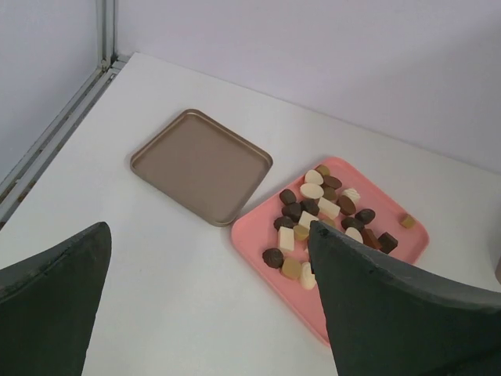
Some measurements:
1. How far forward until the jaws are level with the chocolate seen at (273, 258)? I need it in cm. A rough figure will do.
Estimated 14 cm.
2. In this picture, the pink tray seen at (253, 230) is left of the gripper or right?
The pink tray seen at (253, 230)? right.
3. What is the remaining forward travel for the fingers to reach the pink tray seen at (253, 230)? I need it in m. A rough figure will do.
The pink tray seen at (253, 230): 0.19 m.
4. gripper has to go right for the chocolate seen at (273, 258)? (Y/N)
Y
